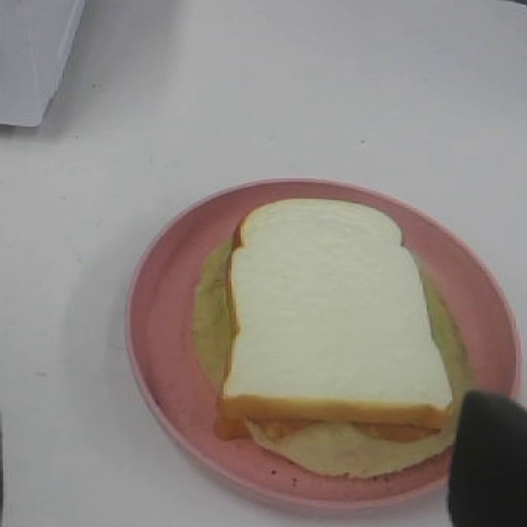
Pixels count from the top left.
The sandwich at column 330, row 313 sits 11.0 in from the gripper's fingertips.
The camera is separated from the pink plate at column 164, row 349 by 16.8 in.
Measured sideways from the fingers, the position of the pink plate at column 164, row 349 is 1.1 in to the left.
